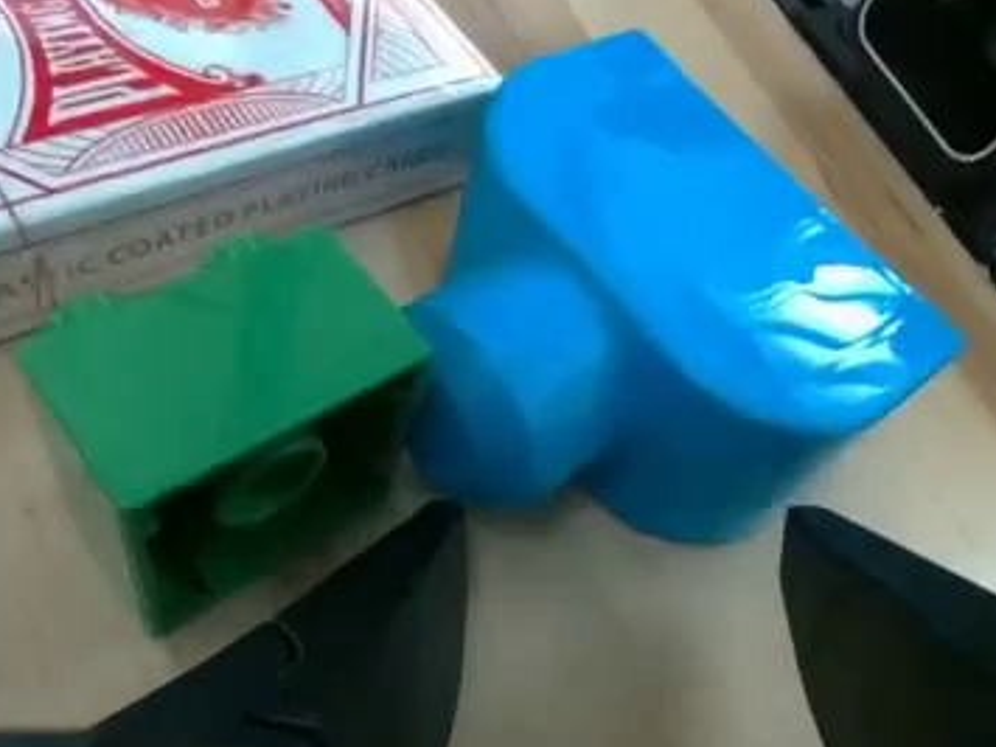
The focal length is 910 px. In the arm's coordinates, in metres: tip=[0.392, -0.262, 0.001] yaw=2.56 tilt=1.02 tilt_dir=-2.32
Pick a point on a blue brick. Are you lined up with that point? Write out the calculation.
Blue brick: at (702, 360)
Where the gripper would land if lowered vertically: (612, 585)
Offset right in the picture ≈ 0.000 m
Offset up in the picture ≈ 0.012 m
Picture right, in the arm's axes = (cos(yaw), sin(yaw)) = (cos(2.56), sin(2.56)) = (-0.836, 0.549)
Picture up, in the arm's axes = (-sin(yaw), cos(yaw)) = (-0.549, -0.836)
Move = offset right × picture right + offset up × picture up = 0.000 × (-0.836, 0.549) + 0.012 × (-0.549, -0.836) = (-0.007, -0.010) m
New position = tip + move = (0.392, -0.262) + (-0.007, -0.010) = (0.385, -0.272) m
Length of the move = √((-0.007)² + (-0.010)²) = 0.012 m
Lined up (within 0.02 m)? 0.012 < 0.02, so yes
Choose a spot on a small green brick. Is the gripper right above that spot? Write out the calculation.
Small green brick: at (225, 414)
Where the gripper would land if lowered vertically: (612, 585)
Offset right in the picture ≈ -0.046 m
Offset up in the picture ≈ -0.004 m
Picture right, in the arm's axes = (cos(yaw), sin(yaw)) = (cos(2.56), sin(2.56)) = (-0.836, 0.549)
Picture up, in the arm's axes = (-sin(yaw), cos(yaw)) = (-0.549, -0.836)
Move = offset right × picture right + offset up × picture up = -0.046 × (-0.836, 0.549) + (-0.004) × (-0.549, -0.836) = (0.041, -0.022) m
New position = tip + move = (0.392, -0.262) + (0.041, -0.022) = (0.433, -0.284) m
Length of the move = √(0.041² + (-0.022)²) = 0.047 m
Lined up (within 0.02 m)? 0.047 ≥ 0.02, so no
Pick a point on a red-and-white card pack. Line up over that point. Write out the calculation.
Red-and-white card pack: at (43, 74)
Where the gripper would land if lowered vertically: (612, 585)
Offset right in the picture ≈ -0.079 m
Offset up in the picture ≈ 0.045 m
Picture right, in the arm's axes = (cos(yaw), sin(yaw)) = (cos(2.56), sin(2.56)) = (-0.836, 0.549)
Picture up, in the arm's axes = (-sin(yaw), cos(yaw)) = (-0.549, -0.836)
Move = offset right × picture right + offset up × picture up = -0.079 × (-0.836, 0.549) + 0.045 × (-0.549, -0.836) = (0.041, -0.081) m
New position = tip + move = (0.392, -0.262) + (0.041, -0.081) = (0.433, -0.343) m
Length of the move = √(0.041² + (-0.081)²) = 0.091 m
Lined up before moving (within 0.02 m)? 0.091 ≥ 0.02, so no
